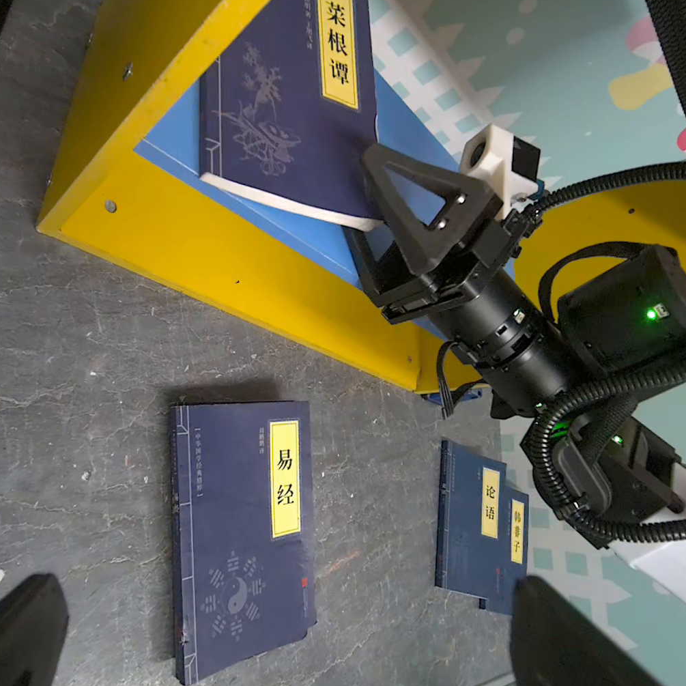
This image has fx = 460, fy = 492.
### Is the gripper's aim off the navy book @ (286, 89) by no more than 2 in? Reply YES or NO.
NO

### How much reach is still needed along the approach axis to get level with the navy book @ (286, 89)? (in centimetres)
24.8 cm

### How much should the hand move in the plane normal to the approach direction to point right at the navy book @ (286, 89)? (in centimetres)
right: 0.3 cm and up: 9.2 cm

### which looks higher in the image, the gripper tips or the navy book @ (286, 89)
the navy book @ (286, 89)

